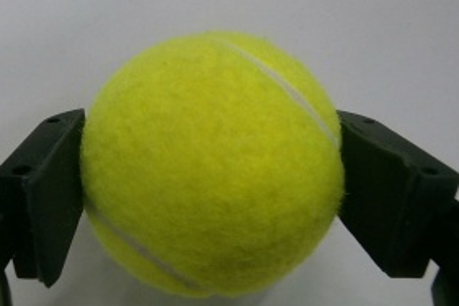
**Question:** How wide is the tennis ball, so I know how far to open the claw? Don't use digits.
**Answer:** Six centimetres

**Question:** Estimate the camera's range to the tennis ball. Don't use digits.
**Answer:** Seven centimetres

